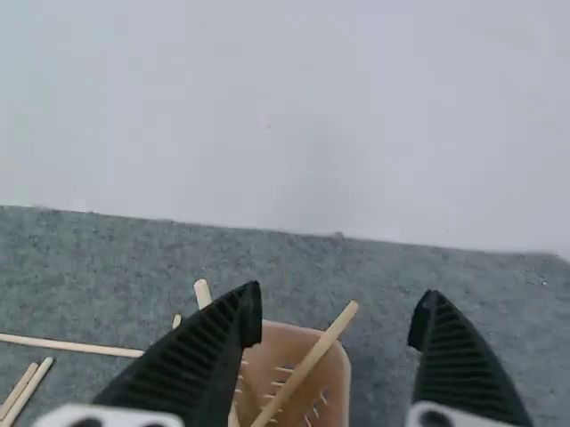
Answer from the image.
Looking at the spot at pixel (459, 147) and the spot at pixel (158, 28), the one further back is the spot at pixel (459, 147).
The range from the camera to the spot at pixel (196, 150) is 40 cm.
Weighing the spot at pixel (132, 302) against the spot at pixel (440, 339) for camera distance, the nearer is the spot at pixel (440, 339).
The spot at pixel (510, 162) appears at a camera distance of 41 cm.
